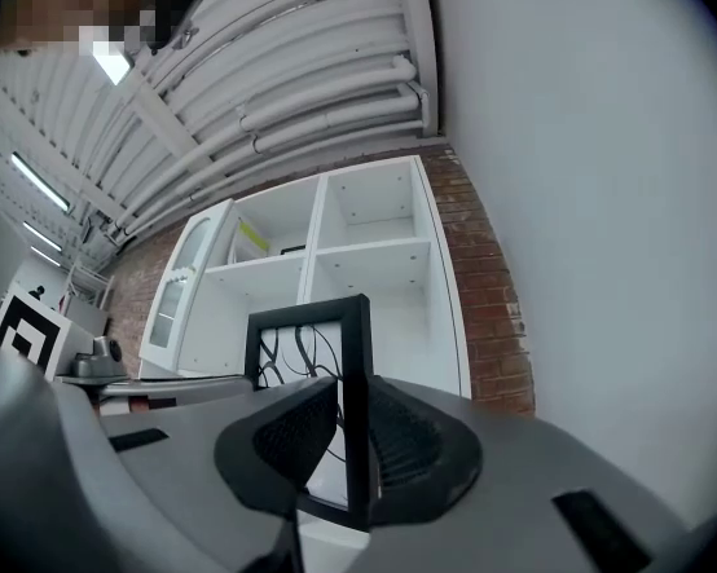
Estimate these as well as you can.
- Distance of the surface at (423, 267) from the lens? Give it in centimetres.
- 47.9 centimetres
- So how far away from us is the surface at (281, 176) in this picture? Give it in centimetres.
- 120.0 centimetres
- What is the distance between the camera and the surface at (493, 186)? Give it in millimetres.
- 646 millimetres
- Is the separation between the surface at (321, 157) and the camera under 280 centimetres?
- yes
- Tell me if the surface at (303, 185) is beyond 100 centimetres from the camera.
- no
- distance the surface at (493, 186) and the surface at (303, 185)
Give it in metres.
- 0.734 metres
